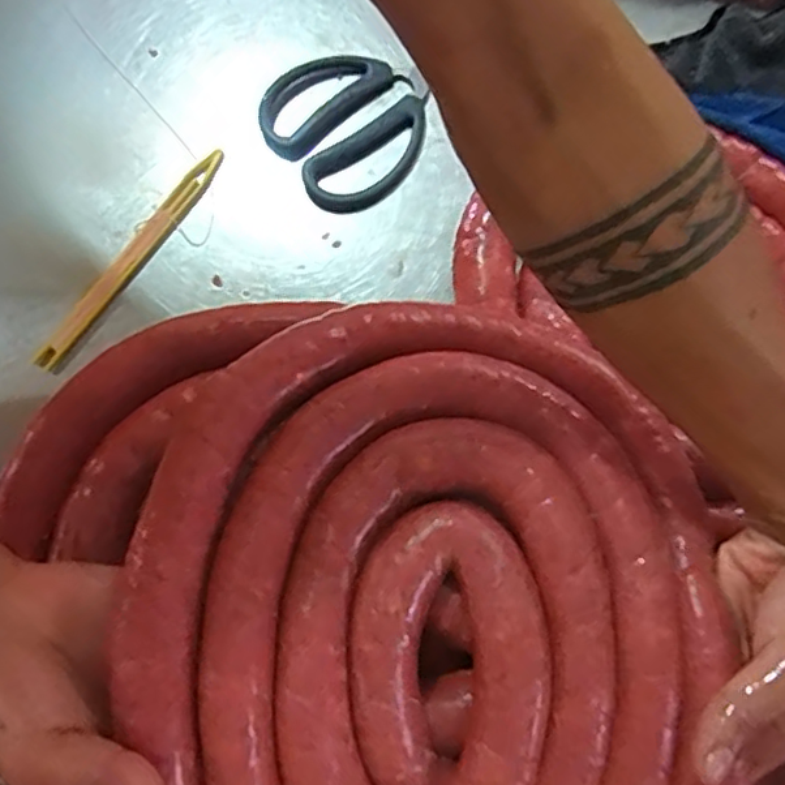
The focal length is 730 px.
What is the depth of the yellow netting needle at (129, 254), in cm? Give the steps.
Opposite edges: (223, 152), (40, 368)
True size ≈ 18.0 cm
Apparent size = √((223 − 40)² + (368 − 152)²) = 283 px
Distance = focal length × true size / apparent size = 730 × 18.0 / 283 = 46.4 cm
